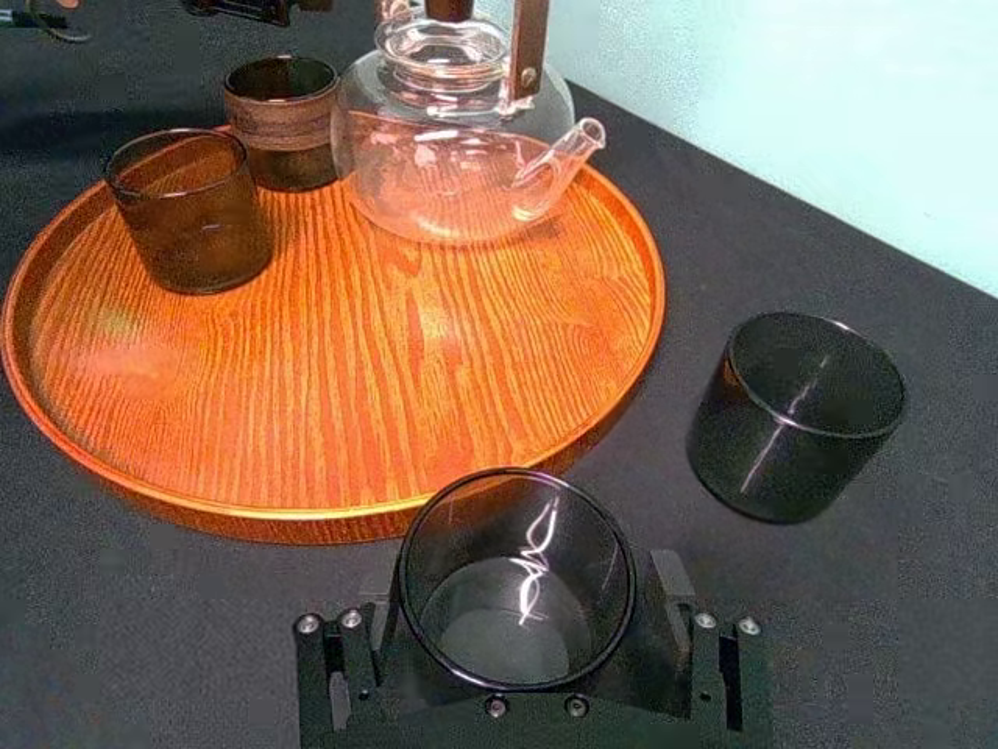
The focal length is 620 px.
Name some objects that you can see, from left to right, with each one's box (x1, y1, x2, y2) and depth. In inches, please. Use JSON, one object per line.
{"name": "round wooden tray", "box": [3, 167, 666, 543], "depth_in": 10.8}
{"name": "clear glass teapot", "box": [332, 0, 605, 243], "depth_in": 12.1}

